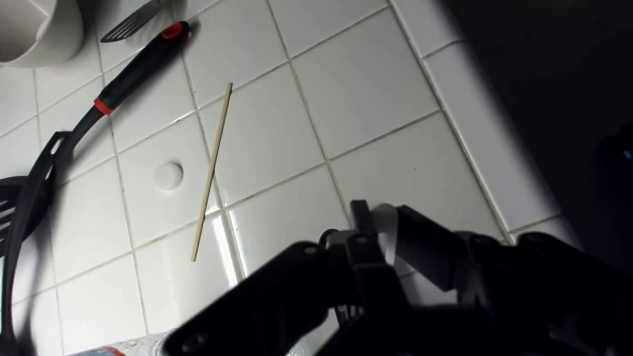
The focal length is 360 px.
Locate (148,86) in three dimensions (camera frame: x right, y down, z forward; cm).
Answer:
(-19.5, -10.8, 41.3)

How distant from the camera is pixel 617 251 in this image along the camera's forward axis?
965 millimetres

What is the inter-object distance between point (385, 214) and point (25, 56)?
1.574 ft

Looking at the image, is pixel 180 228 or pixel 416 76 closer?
pixel 416 76

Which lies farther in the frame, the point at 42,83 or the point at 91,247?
the point at 42,83

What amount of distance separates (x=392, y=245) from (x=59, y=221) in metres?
0.425

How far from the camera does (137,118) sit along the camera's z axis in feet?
1.341

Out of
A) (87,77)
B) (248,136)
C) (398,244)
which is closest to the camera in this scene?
(398,244)

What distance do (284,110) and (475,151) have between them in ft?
0.567

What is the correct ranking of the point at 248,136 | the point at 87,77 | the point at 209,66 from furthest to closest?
1. the point at 87,77
2. the point at 209,66
3. the point at 248,136

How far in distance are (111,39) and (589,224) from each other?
117.8cm

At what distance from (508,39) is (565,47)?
165 mm

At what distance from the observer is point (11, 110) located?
498 mm

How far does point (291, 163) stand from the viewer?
0.331 meters

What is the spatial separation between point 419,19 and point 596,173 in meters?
0.995

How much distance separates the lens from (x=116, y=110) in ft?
1.385

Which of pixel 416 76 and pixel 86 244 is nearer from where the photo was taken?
pixel 416 76

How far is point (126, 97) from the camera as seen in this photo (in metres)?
0.402

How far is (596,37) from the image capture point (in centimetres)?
109.2

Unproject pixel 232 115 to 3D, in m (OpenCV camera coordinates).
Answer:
(-0.087, -0.066, 0.364)

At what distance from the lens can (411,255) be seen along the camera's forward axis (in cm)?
14.5

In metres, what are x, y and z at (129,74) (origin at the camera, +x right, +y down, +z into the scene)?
(-0.206, -0.115, 0.393)

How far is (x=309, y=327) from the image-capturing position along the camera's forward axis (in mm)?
116
